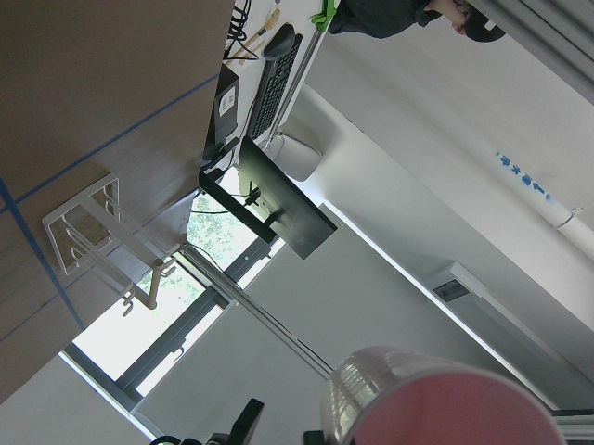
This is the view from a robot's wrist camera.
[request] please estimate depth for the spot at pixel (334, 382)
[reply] approx. 9.4 in
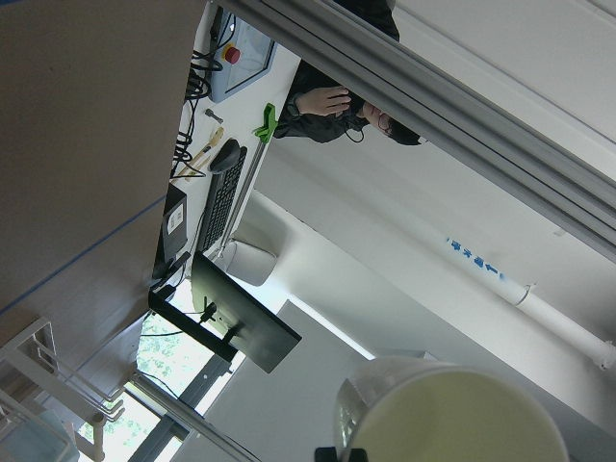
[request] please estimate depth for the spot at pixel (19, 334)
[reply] approx. 24.8 in
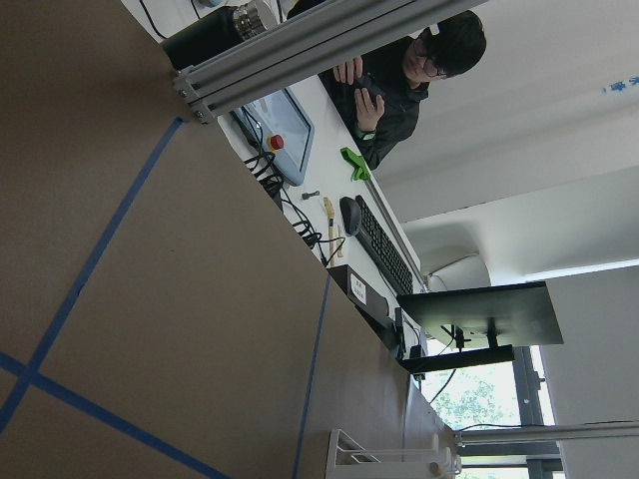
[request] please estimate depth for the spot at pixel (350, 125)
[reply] approx. 58.6 in
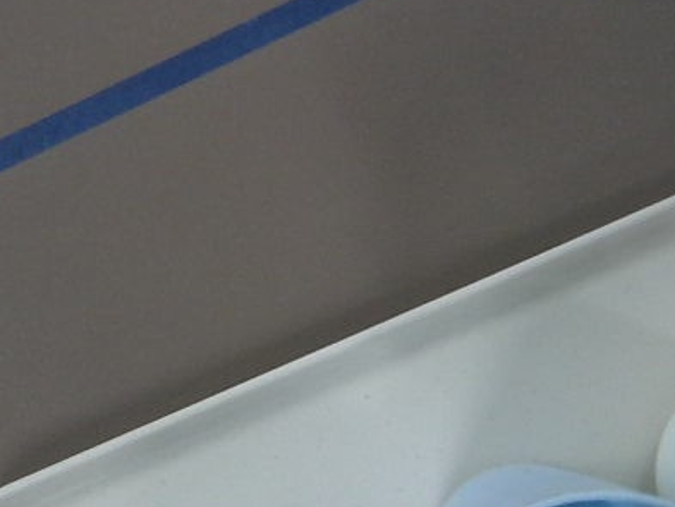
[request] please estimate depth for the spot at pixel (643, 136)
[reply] approx. 9.7 in
